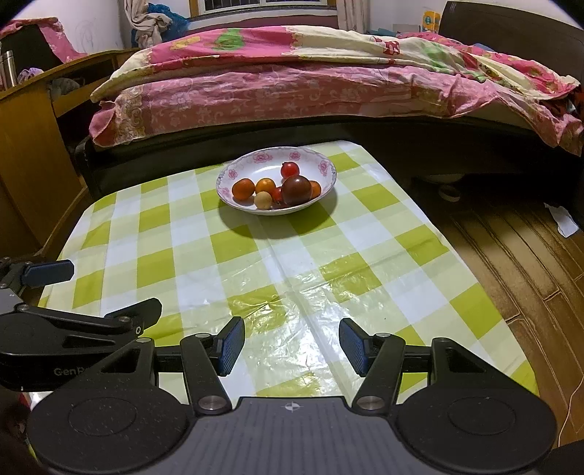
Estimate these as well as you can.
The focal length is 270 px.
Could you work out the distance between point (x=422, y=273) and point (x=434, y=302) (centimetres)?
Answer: 4.1
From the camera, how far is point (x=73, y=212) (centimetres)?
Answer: 71.7
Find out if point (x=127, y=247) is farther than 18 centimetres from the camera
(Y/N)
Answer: Y
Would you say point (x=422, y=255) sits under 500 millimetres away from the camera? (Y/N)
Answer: Y
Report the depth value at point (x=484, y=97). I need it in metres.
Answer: 0.441
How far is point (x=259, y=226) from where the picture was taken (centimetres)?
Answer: 36.2
